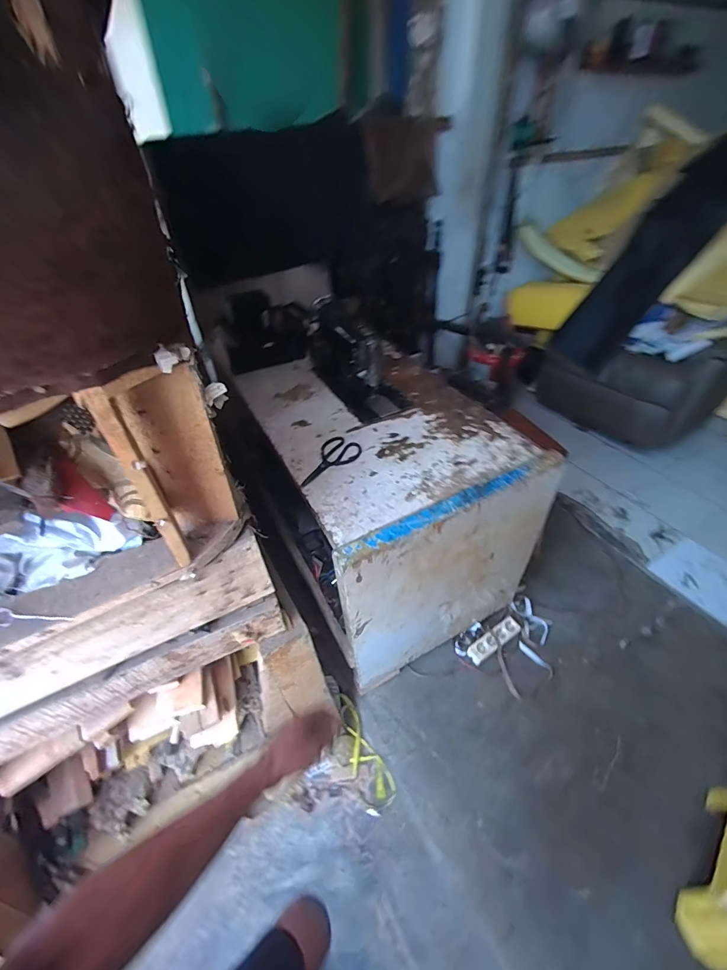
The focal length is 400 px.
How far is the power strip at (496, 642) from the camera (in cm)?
136.4
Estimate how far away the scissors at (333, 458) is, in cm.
101.3
